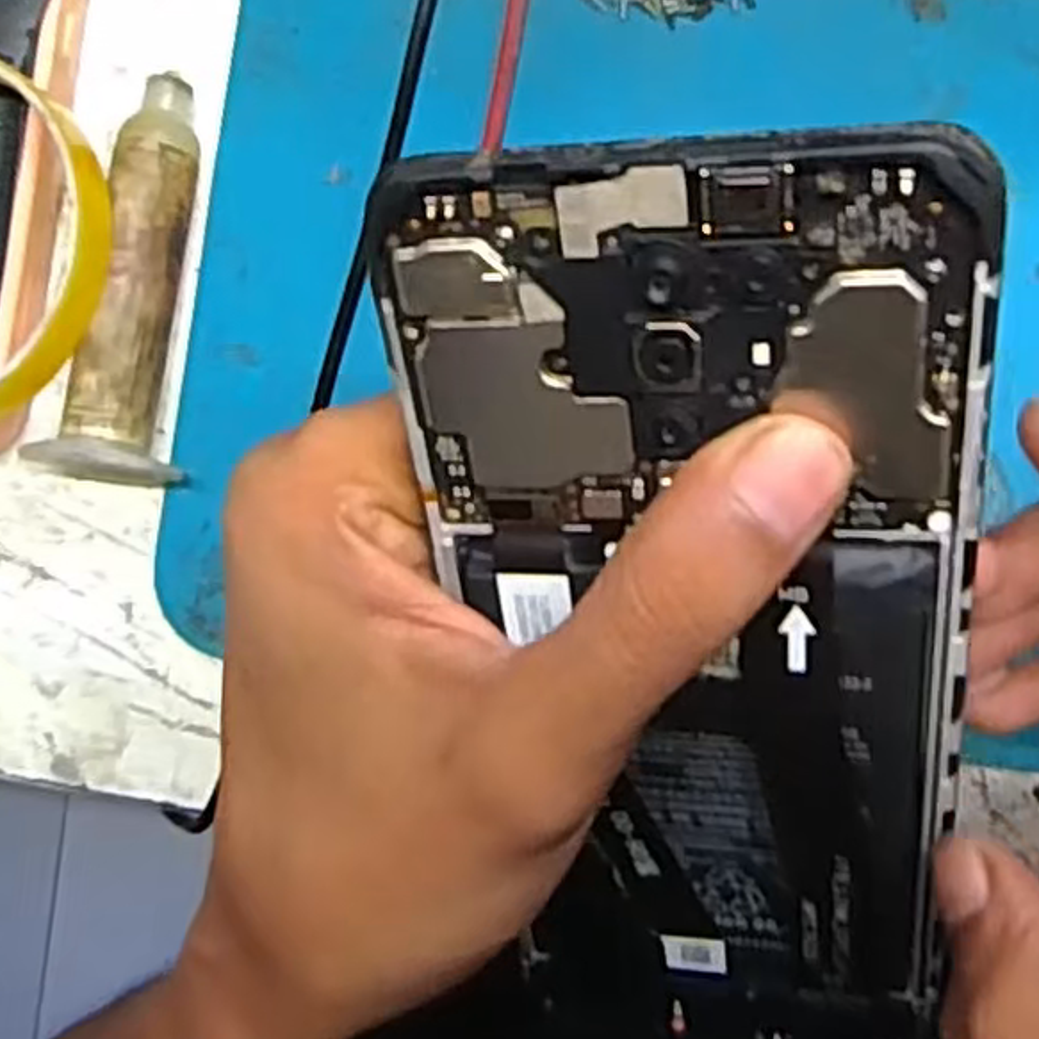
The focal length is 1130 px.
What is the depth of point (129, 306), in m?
0.232
